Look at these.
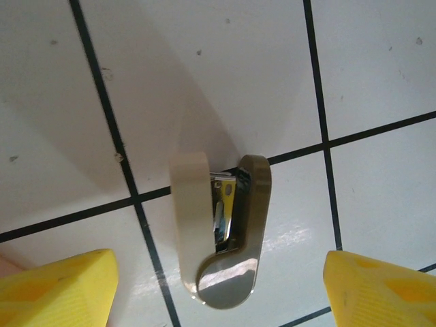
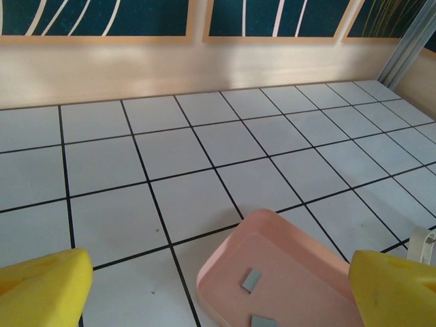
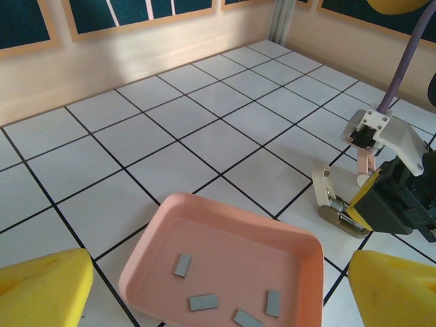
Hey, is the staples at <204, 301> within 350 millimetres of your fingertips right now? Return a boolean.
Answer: True
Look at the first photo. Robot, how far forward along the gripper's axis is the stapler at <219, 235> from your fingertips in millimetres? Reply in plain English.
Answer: 21 millimetres in the pointing direction.
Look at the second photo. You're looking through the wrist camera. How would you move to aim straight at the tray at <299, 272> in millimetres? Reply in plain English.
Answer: Jog 95 millimetres to the right and 179 millimetres down.
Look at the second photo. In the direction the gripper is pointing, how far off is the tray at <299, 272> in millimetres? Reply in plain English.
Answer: Looks like 156 millimetres.
